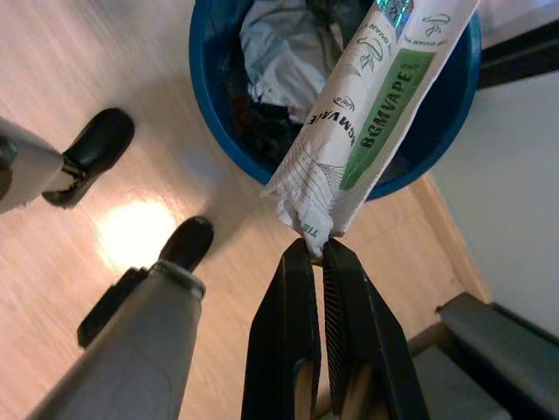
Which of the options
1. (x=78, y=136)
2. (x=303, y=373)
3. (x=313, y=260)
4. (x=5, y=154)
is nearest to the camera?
(x=303, y=373)

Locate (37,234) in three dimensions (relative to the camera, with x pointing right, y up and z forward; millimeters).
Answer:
(-401, -48, 581)

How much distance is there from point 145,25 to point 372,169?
1.944 feet

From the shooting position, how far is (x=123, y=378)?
170 mm

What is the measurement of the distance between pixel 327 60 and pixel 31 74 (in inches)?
18.28

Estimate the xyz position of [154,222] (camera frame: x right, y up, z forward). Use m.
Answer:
(-0.217, -0.029, 0.612)

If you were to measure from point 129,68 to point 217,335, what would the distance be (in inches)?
19.06

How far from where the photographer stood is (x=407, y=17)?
14.3cm

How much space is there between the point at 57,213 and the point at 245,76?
0.400m

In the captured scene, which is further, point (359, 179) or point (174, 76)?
point (174, 76)

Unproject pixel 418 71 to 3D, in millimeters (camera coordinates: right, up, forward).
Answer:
(57, 55, 143)

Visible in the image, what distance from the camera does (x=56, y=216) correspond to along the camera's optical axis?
23.17 inches

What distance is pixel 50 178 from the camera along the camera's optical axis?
0.380 m

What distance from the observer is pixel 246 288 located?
64.9cm

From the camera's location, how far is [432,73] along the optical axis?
145 millimetres

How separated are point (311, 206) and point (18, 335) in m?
0.696

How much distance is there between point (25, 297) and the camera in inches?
23.01

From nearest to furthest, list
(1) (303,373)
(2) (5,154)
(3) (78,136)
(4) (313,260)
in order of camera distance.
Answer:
(1) (303,373)
(4) (313,260)
(2) (5,154)
(3) (78,136)

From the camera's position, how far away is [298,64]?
43.4cm

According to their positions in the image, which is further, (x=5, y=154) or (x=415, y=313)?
(x=415, y=313)

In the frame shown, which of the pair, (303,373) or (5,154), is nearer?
(303,373)

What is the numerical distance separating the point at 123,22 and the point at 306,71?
13.46 inches

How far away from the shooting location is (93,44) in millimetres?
563
